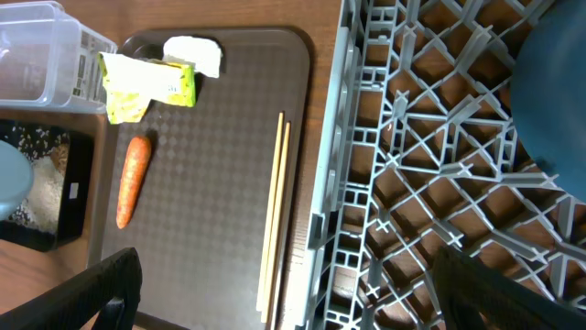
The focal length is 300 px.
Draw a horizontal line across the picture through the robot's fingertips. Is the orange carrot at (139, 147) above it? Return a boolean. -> true
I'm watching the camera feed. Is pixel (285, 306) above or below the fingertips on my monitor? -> below
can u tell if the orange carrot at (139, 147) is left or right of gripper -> left
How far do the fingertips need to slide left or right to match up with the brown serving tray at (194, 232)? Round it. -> 0.13 meters to the left
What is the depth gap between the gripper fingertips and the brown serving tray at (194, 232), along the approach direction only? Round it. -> 0.25 meters
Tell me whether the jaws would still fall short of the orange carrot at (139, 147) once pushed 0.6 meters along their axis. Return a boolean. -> false
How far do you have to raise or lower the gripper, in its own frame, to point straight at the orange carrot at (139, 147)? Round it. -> 0.07 meters down
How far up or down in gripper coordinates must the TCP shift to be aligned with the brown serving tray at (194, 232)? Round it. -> 0.18 meters down
